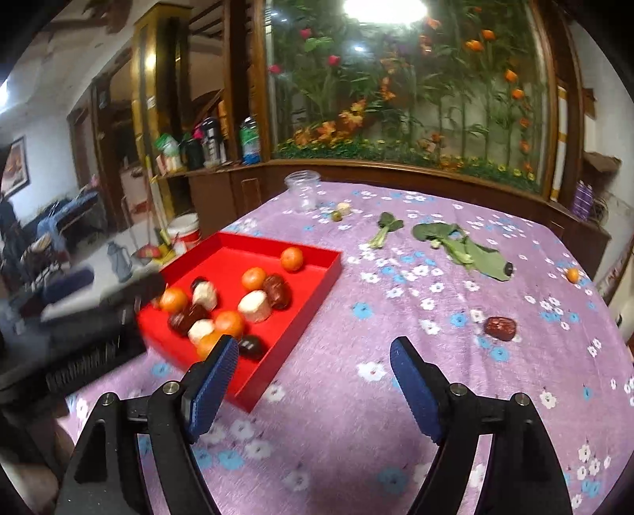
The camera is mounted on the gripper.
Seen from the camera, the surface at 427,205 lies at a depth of 583 mm.
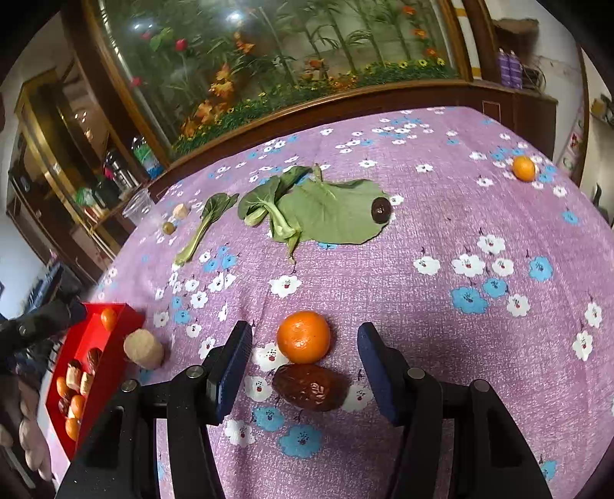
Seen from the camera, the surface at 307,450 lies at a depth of 106 mm.
